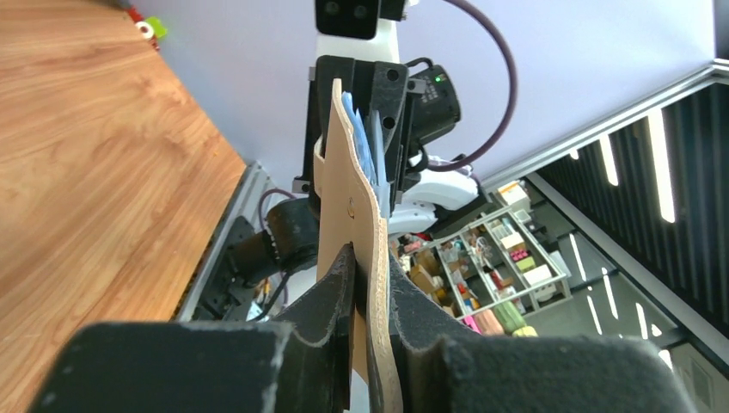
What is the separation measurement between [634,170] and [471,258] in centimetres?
203.3

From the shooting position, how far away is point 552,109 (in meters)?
0.772

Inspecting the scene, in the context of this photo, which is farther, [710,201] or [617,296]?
[617,296]

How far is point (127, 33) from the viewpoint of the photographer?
55.2 cm

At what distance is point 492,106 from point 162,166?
0.610 meters

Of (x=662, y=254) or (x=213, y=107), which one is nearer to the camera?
(x=213, y=107)

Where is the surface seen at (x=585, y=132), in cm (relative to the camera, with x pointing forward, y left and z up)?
(79.5, -46.1, 16.6)

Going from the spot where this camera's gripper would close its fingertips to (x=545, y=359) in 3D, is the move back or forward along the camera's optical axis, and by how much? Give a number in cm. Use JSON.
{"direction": "back", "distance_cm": 11.6}

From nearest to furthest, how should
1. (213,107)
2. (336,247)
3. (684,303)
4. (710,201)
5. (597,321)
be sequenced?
1. (336,247)
2. (213,107)
3. (710,201)
4. (684,303)
5. (597,321)

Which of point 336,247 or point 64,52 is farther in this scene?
point 64,52

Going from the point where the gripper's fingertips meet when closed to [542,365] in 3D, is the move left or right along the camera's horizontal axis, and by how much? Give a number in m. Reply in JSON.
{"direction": "right", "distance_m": 0.017}

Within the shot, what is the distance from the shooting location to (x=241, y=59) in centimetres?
67.6

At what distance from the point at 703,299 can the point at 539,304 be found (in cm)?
146.4

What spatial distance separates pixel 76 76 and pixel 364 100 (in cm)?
38.4

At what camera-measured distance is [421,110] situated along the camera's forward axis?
32.1 centimetres

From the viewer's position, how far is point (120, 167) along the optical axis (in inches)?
16.32

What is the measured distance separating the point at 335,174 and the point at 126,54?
1.816ft

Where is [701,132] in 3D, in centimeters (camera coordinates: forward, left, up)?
(255.4, -229.9, 54.3)

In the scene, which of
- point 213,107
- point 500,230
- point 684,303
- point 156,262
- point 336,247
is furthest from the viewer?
point 500,230

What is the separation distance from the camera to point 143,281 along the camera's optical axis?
1.215 feet

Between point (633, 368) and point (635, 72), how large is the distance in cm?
92.7

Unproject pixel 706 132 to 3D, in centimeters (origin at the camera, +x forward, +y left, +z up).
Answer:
(252.1, -229.8, 53.6)

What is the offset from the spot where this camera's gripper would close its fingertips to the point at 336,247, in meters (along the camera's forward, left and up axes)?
(-0.003, 0.012, 0.003)

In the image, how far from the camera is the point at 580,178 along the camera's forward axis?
4.587m

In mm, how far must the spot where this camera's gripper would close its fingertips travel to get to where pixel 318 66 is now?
142

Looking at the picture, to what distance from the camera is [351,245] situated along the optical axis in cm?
12.7

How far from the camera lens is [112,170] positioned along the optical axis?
15.72 inches
